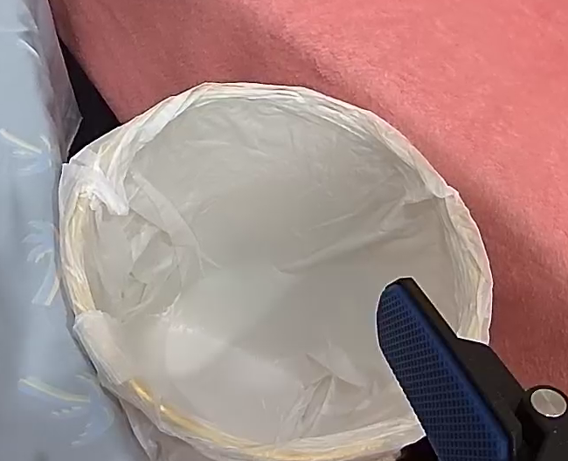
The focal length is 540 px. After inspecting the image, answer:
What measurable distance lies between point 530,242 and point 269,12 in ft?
0.842

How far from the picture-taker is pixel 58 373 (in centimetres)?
23.2

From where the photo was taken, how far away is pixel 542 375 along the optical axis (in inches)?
14.02

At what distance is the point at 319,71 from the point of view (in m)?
0.387

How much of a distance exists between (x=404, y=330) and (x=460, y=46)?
0.383 metres

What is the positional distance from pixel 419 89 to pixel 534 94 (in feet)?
0.404

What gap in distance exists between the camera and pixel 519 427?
77 millimetres

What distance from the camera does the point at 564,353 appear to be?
1.108 feet

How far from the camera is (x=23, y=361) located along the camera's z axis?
0.229 metres

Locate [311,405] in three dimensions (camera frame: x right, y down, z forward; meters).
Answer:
(0.029, 0.155, 0.465)

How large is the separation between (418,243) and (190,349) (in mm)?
234

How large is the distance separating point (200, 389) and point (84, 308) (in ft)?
0.833

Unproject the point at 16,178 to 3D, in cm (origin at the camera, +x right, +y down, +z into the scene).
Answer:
(-15.4, -2.8, 28.5)

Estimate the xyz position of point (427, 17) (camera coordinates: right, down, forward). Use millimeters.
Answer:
(135, -181, 444)

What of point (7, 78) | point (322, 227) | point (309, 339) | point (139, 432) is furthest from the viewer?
point (309, 339)

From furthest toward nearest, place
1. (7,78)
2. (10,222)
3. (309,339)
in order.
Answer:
(309,339) > (7,78) > (10,222)

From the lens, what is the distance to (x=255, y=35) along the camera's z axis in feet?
1.332

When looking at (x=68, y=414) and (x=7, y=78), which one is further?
(x=7, y=78)

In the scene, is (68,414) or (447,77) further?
(447,77)

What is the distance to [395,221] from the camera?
38.8 centimetres

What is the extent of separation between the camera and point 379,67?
37.7cm

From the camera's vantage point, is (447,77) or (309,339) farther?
(309,339)

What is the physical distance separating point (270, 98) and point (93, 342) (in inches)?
8.31
